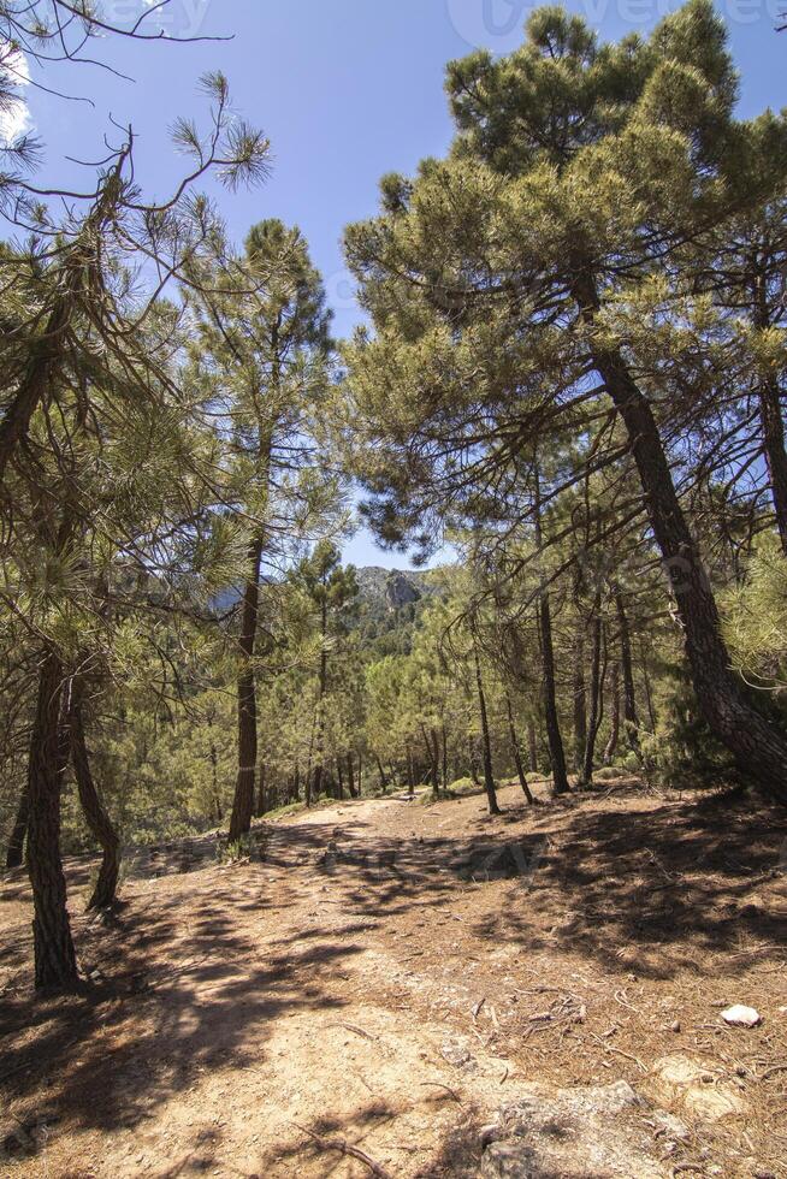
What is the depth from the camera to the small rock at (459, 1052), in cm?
266.6
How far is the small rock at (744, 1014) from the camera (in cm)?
257.2
